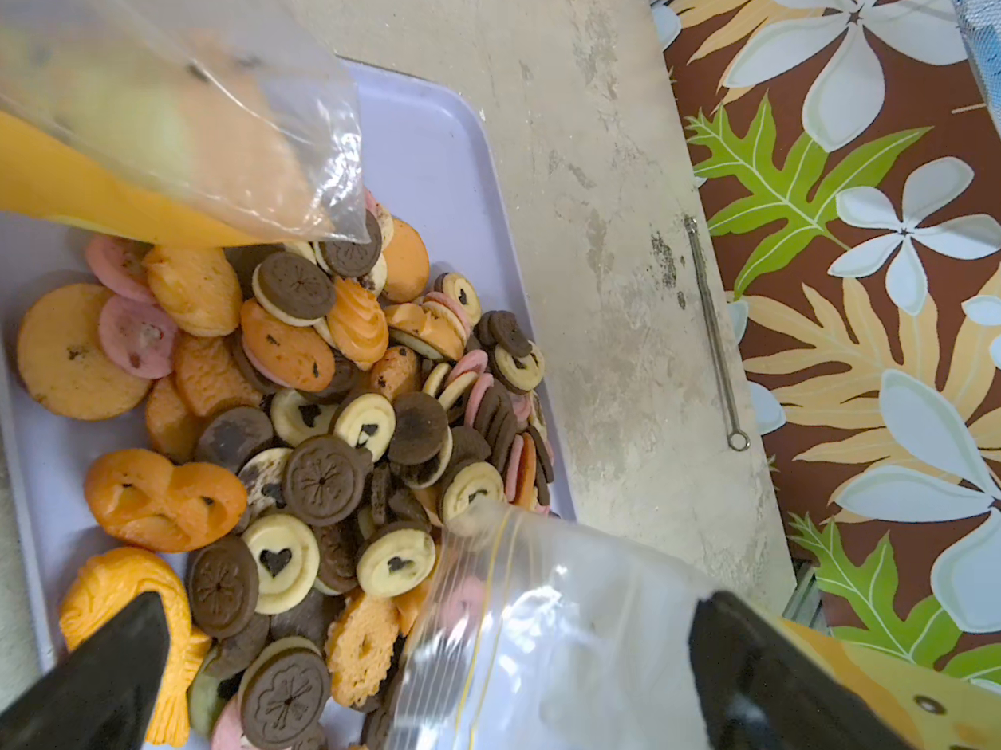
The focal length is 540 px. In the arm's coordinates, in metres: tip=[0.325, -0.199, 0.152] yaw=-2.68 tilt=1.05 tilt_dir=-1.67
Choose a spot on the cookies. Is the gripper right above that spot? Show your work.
Cookies: at (327, 477)
Where the gripper would land: (181, 582)
Gap right in the image: about 0.037 m
Gap up in the image: about 0.033 m
Image right, in the arm's axes = (cos(yaw), sin(yaw)) = (cos(-2.68), sin(-2.68)) = (-0.895, -0.445)
Image up, in the arm's axes = (-sin(yaw), cos(yaw)) = (0.445, -0.895)
Move = gap right * image right + gap up * image up = 0.037 * (-0.895, -0.445) + 0.033 * (0.445, -0.895) = (-0.018, -0.046) m
Target = tip + move = (0.325, -0.199) + (-0.018, -0.046) = (0.307, -0.245) m
Distance to move = sqrt((-0.018)^2 + (-0.046)^2) = 0.049 m
Lined up (within 0.02 m)? 0.049 >= 0.02, so no
